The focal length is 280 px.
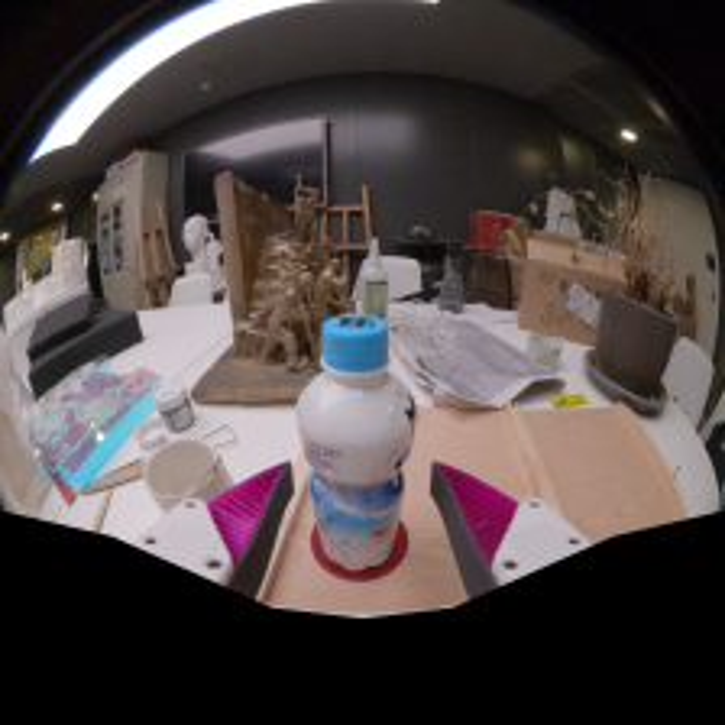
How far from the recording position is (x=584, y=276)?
57.4 centimetres

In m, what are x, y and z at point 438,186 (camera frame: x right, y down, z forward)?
(0.618, -1.456, 1.969)

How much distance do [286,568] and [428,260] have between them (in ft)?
7.524

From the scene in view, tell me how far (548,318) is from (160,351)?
1113mm

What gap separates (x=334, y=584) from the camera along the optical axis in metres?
0.180

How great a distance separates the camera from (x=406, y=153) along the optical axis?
1.870m

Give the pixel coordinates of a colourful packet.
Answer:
(98, 425)

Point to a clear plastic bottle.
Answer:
(357, 438)

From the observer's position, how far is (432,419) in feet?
1.289

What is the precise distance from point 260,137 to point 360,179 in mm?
1040

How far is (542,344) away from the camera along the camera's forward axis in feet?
1.773

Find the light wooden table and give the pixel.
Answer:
[600, 480]

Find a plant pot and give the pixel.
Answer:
(635, 344)

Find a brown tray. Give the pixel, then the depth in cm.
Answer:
(254, 380), 43.4 cm

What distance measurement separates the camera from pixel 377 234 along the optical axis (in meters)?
2.205

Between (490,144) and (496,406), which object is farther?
(490,144)

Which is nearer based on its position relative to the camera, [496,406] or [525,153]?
[496,406]

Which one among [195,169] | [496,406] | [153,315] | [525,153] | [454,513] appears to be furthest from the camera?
[195,169]

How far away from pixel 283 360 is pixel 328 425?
15.48 inches

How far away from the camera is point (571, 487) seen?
0.244 m

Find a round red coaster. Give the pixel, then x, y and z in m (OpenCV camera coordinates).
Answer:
(357, 574), at (-0.006, 0.181, 0.188)

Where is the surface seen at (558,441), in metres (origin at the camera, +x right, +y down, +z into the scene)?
(0.277, 0.116, 0.321)

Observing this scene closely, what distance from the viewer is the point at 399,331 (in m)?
0.662
